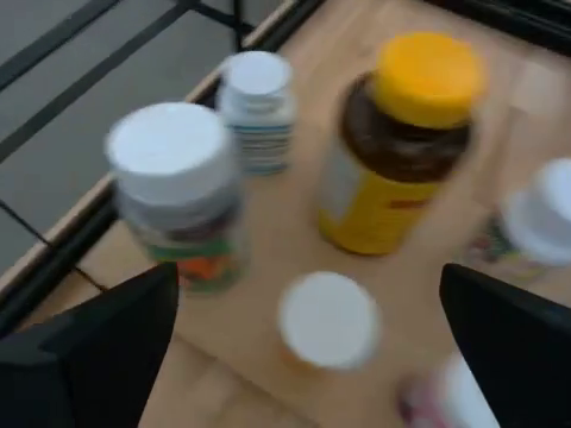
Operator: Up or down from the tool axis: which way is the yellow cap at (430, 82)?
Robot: up
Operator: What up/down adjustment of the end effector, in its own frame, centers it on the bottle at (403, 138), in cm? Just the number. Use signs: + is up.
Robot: 2.9
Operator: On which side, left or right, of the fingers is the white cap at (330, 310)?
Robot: right
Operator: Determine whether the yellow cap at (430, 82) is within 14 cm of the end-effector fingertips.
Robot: yes
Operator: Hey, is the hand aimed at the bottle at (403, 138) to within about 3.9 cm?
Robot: no
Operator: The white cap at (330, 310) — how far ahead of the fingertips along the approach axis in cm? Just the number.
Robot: 5.9
